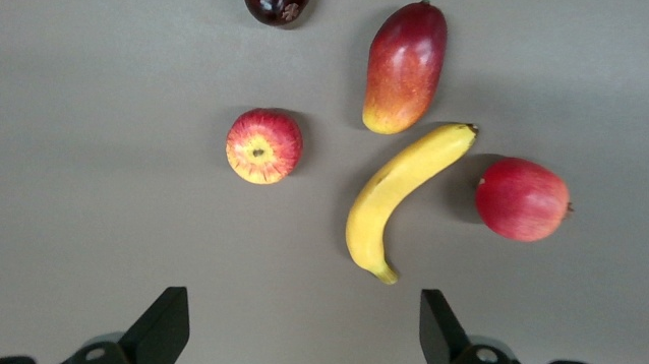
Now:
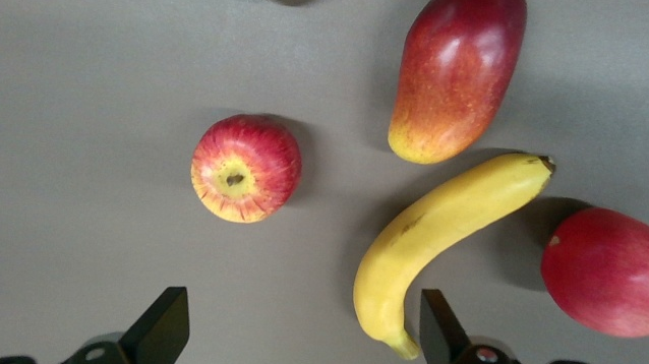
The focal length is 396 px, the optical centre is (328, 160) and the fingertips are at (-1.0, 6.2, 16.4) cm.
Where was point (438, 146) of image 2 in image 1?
[397, 120]
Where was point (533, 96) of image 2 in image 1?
[460, 83]
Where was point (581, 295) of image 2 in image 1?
[498, 213]
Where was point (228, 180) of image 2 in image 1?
[254, 153]
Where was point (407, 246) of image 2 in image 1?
[381, 193]
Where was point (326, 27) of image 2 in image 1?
[313, 44]
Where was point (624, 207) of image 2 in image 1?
[528, 156]
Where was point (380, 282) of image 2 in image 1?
[365, 222]
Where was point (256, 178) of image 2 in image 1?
[274, 149]
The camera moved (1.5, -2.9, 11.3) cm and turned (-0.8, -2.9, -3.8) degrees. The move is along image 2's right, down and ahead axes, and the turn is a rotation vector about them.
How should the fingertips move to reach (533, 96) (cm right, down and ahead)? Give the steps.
In image 1: (460, 83)
Lens distortion: small
Corrected for the turn = (460, 83) rotated by (0.8, 2.9, 3.8) degrees = (488, 86)
Disparity in x = 488 - 533 = -45 px
Pixels from centre = 488 - 328 = 160 px
Depth = (focal length · move right - pixels from centre · move ahead) / disparity = (396 · 1.5 - 160 · 11.3) / (-45) = (594 - 1808) / (-45) = -1214 / (-45) = 27.0 cm
Right of the camera ≈ 14.1 cm
Down from the camera ≈ -4.5 cm
From the fingertips = (right, down, depth) - fingertips = (14.1, -4.5, 27.0) - (-1.0, 6.2, 16.4) = (15.1, -10.7, 10.6) cm
Is that point where the fingertips would close? no
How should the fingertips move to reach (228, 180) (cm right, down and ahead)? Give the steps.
In image 1: (254, 153)
Lens distortion: small
Corrected for the turn = (254, 153) rotated by (0.8, 2.9, 3.8) degrees = (275, 143)
Disparity in x = 275 - 228 = 47 px
Pixels from centre = 275 - 328 = -53 px
Depth = (focal length · move right - pixels from centre · move ahead) / disparity = (396 · 1.5 - (-53) · 11.3) / 47 = (594 - (-598.9)) / 47 = 1192.9 / 47 = 25.4 cm
Right of the camera = (x - centre x) · depth / focal length = (228 - 328) · 25.4 / 396 = -6.4 cm
Down from the camera = (y - centre y) · depth / focal length = (180 - 160) · 25.4 / 396 = 1.3 cm
From the fingertips = (right, down, depth) - fingertips = (-6.4, 1.3, 25.4) - (-1.0, 6.2, 16.4) = (-5.4, -4.9, 9.0) cm
Is that point where the fingertips would close? no
